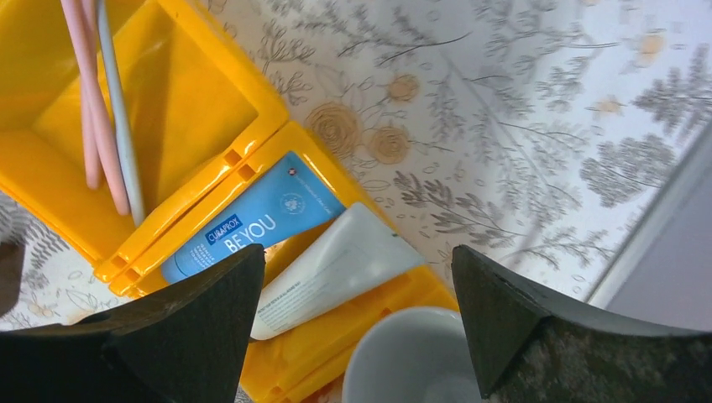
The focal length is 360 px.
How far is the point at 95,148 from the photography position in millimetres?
217

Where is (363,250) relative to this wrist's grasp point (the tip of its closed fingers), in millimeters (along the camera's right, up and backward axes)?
(3, -5, -43)

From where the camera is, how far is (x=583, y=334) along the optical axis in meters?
0.061

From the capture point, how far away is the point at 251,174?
0.179 m

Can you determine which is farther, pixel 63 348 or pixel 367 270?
pixel 367 270

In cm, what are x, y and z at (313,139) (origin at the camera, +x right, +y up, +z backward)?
(-2.2, 3.2, -17.8)

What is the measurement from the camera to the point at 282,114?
17.1 cm

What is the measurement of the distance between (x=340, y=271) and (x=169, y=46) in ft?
0.580

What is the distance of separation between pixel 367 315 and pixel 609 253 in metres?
0.213

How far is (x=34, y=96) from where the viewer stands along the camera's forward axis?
0.708ft

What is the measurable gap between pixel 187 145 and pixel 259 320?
0.422ft

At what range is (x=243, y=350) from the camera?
0.121 metres

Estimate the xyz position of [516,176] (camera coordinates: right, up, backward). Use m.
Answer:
(0.115, 0.021, -0.265)

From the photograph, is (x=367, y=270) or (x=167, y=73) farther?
(x=167, y=73)

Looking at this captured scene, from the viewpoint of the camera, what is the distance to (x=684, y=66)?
24.3 cm

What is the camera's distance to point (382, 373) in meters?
0.193

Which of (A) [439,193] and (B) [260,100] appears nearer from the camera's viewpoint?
(B) [260,100]

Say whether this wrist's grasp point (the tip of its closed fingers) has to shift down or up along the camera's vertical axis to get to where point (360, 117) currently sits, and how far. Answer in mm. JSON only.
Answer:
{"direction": "up", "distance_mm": 79}

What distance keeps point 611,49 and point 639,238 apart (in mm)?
155

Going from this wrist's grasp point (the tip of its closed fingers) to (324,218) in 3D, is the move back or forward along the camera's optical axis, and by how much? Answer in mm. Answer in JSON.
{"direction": "forward", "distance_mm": 56}

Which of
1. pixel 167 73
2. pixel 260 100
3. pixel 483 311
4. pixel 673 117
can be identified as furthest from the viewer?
pixel 673 117

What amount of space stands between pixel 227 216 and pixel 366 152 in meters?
0.103

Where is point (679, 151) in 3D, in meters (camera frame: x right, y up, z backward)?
(0.234, 0.040, -0.262)

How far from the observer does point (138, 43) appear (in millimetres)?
225

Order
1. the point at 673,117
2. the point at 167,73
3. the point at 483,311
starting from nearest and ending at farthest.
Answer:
the point at 483,311 → the point at 167,73 → the point at 673,117

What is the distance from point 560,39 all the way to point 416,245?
0.171m

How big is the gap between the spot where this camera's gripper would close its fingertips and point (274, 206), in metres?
0.072
